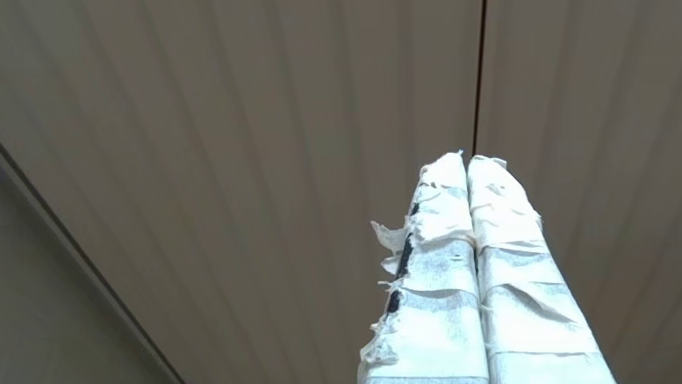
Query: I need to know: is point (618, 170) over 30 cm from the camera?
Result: Yes
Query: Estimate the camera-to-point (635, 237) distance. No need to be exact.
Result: 51 cm
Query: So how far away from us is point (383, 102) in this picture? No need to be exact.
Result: 43 cm
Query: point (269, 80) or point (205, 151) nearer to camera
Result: Point (269, 80)
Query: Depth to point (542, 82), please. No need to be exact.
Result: 40 cm
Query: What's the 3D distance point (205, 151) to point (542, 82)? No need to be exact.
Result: 28 cm
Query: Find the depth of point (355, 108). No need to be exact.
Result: 44 cm
